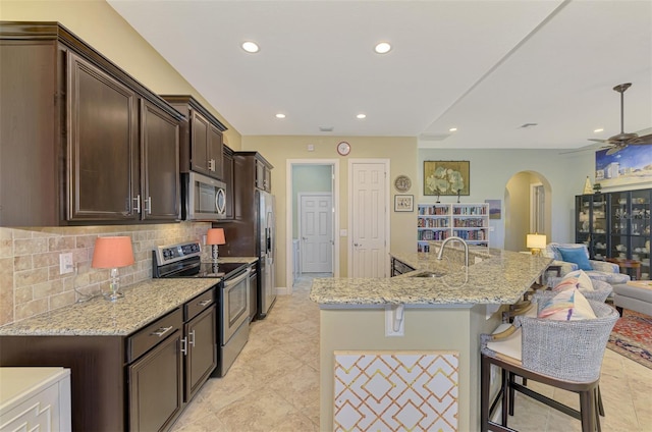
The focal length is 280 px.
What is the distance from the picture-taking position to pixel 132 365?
141 cm

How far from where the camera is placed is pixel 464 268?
2.21 m

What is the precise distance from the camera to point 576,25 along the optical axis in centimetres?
224

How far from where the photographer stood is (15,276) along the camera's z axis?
139 centimetres

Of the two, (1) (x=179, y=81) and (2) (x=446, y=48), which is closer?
(2) (x=446, y=48)

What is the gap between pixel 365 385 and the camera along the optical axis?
56.1 inches

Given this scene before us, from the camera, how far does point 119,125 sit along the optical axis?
1.67 meters

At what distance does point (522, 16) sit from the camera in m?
2.04

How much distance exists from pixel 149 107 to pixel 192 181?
2.14 feet

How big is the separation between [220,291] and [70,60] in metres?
1.79

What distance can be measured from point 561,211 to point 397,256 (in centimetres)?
565

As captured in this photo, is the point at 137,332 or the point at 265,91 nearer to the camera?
the point at 137,332

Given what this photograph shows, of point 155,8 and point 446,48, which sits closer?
point 155,8

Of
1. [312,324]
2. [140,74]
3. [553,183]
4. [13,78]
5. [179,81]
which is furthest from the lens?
[553,183]

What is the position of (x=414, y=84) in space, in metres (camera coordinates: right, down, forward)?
(0.96, -1.44, 3.09)

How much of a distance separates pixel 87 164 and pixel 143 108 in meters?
0.64

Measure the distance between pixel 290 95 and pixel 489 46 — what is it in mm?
2052

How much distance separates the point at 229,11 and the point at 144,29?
0.77 metres

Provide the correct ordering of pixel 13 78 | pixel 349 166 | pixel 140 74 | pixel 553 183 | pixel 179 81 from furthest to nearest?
pixel 553 183
pixel 349 166
pixel 179 81
pixel 140 74
pixel 13 78

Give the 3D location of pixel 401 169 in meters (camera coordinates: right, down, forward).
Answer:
(1.38, -0.84, 5.14)

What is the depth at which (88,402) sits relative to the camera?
1380 mm

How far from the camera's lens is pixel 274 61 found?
103 inches

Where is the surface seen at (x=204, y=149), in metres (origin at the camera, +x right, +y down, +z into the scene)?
(-1.14, -0.62, 2.65)
